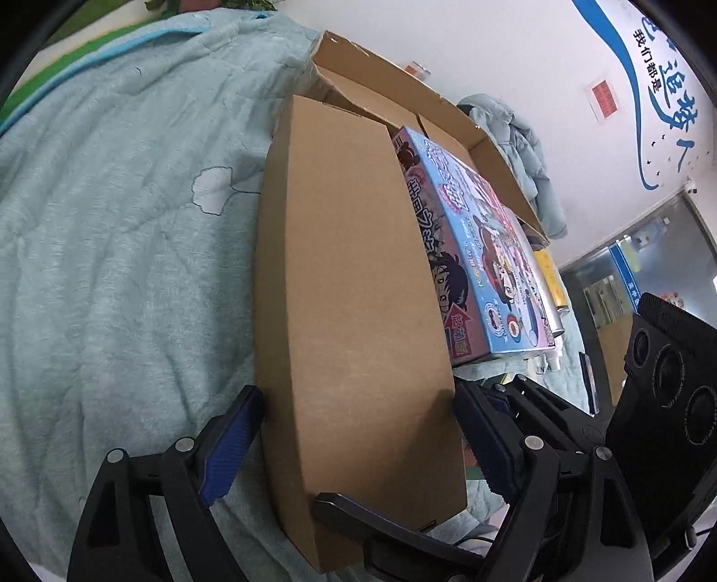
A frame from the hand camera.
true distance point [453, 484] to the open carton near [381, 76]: 25 in
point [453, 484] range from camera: 4 in
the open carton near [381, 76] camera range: 16 in
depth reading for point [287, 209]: 5 in
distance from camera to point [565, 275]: 89 in
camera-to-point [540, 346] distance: 7 in
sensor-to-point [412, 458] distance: 4 in
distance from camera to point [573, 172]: 46 in
